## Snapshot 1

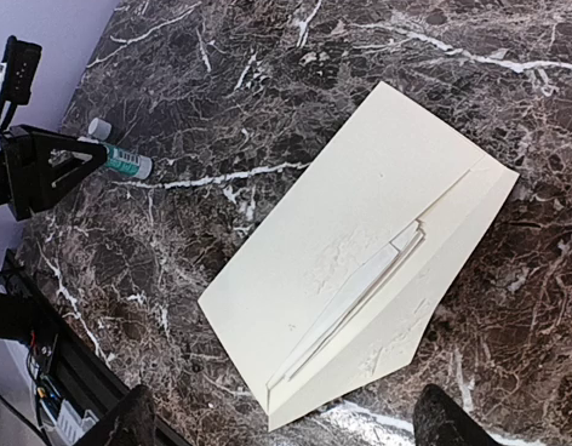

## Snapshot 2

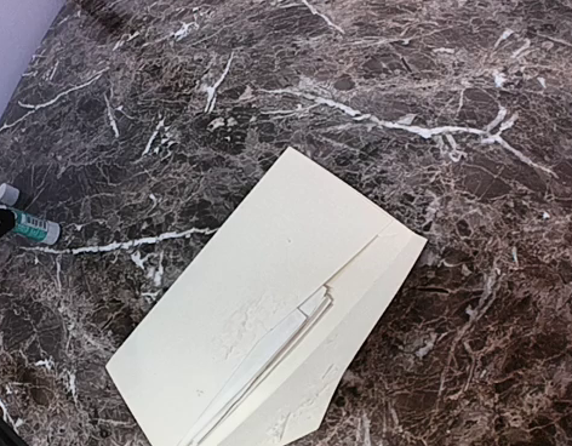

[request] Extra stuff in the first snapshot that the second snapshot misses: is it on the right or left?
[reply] left
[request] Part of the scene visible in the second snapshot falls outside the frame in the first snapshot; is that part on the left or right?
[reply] right
